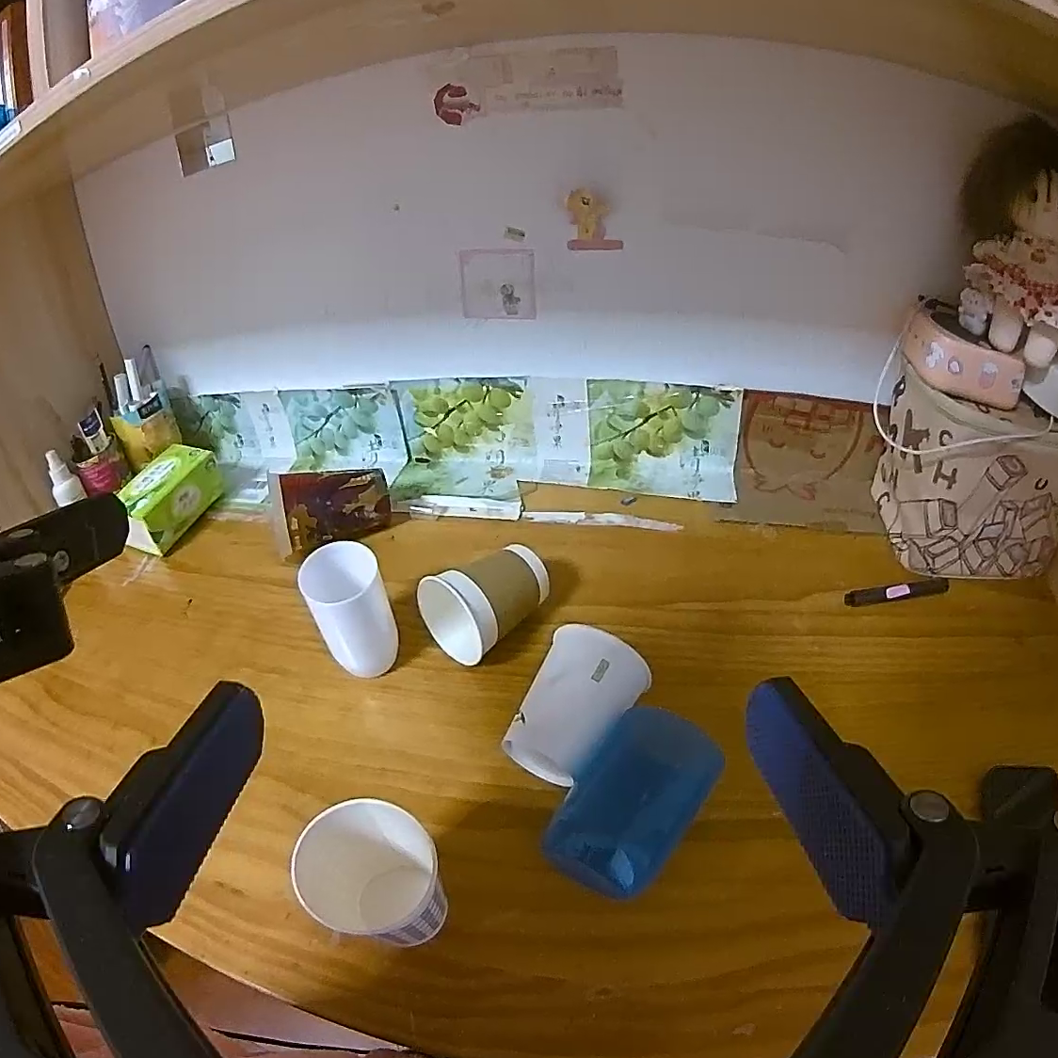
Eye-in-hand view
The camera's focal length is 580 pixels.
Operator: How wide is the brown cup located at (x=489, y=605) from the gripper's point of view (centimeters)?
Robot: 5.8 cm.
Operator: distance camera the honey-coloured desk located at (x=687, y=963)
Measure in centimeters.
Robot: 23.1 cm.
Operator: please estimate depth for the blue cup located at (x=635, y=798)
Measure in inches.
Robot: 10.7 in.
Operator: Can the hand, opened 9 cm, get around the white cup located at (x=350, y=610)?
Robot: Yes.
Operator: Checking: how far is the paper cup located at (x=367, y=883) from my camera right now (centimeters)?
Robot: 27.8 cm.
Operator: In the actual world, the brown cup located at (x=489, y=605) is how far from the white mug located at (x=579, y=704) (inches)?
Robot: 4.1 in.
